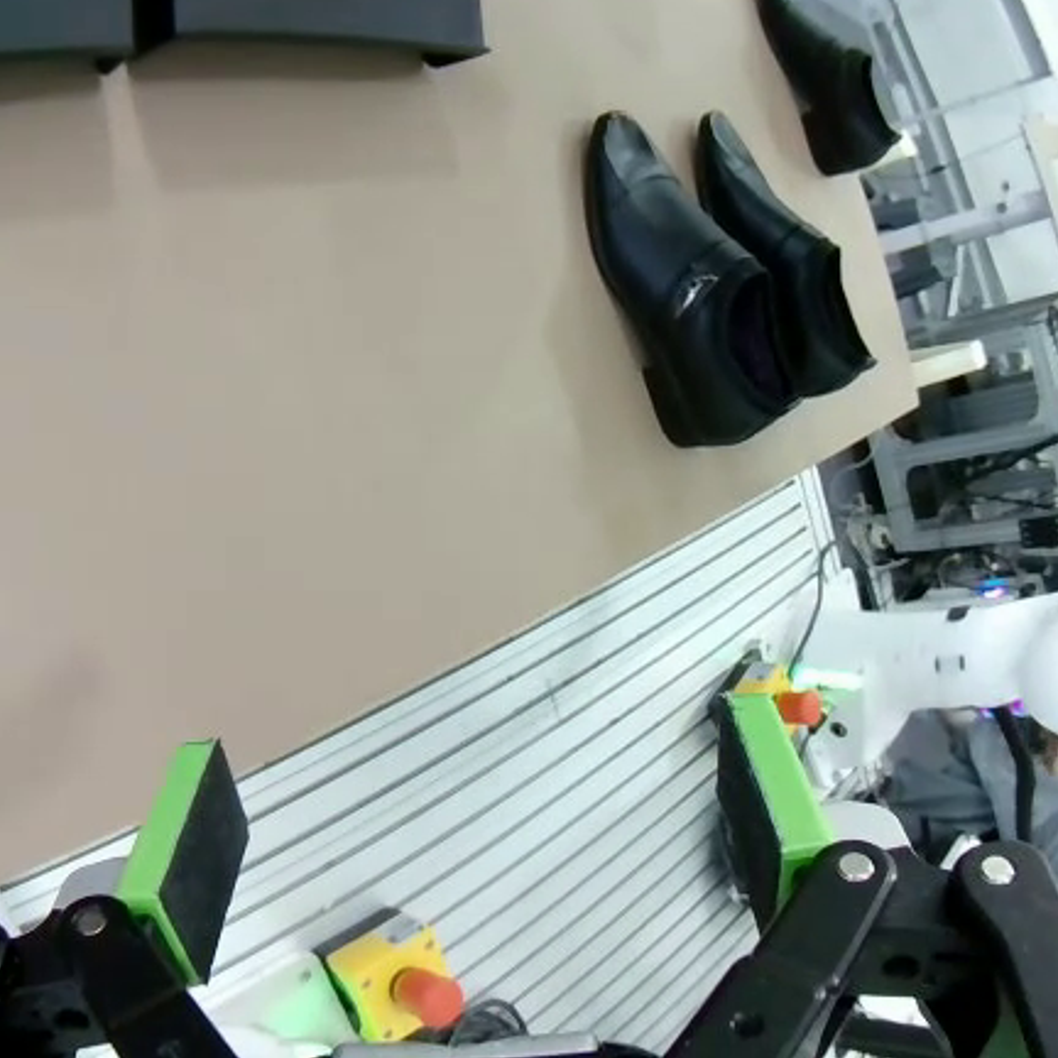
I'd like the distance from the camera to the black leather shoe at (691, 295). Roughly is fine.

Roughly 61cm from the viewpoint.

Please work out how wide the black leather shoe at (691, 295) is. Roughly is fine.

I'd say 10cm.

